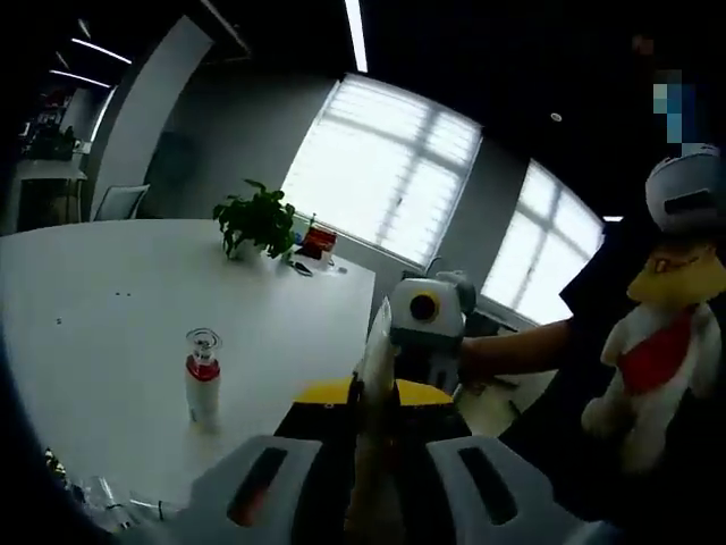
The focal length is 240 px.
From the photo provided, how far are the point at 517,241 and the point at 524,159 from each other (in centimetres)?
101.9

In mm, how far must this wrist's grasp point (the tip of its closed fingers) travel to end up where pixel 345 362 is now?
507

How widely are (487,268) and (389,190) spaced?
4.467 ft

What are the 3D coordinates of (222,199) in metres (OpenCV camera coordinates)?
(-1.695, -0.841, 2.329)

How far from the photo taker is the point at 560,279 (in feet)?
7.961

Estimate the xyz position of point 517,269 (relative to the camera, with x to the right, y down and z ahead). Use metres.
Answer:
(1.753, -0.024, 2.434)

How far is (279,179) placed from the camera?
2.326m

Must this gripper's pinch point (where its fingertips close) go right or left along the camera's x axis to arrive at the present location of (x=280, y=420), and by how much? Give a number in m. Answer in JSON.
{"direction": "left", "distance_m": 0.146}

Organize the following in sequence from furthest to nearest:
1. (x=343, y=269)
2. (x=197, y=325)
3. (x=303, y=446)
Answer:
1. (x=343, y=269)
2. (x=197, y=325)
3. (x=303, y=446)

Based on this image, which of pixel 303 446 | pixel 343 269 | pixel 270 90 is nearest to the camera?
pixel 303 446

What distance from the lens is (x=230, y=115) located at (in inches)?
84.42

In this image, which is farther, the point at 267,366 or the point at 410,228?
the point at 410,228

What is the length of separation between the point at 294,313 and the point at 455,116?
270.6cm

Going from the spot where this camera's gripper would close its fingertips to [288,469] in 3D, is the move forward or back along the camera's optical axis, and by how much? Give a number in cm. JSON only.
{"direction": "back", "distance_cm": 7.8}

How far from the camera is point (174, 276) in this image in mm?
544

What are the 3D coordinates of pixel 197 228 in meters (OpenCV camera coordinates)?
(-0.924, -0.232, 1.045)

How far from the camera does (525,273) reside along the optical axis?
2.437 meters

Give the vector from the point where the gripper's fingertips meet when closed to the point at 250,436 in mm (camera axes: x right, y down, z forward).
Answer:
(-177, 199, 143)

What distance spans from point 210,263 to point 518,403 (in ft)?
10.378

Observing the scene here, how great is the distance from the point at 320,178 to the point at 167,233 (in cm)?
184.7

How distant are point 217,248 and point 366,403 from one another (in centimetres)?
110.1

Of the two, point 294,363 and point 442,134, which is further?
point 442,134

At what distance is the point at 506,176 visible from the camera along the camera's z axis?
225.2 centimetres

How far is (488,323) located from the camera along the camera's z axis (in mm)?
2099

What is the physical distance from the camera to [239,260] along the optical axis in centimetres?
93.4

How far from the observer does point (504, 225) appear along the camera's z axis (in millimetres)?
2345
